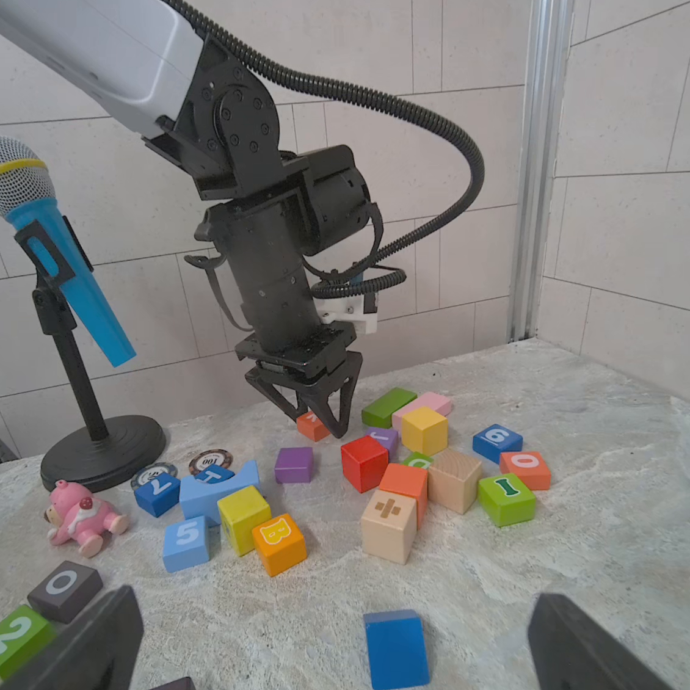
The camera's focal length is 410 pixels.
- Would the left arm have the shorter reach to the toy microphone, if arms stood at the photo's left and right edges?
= yes
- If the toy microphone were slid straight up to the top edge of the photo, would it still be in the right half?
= no
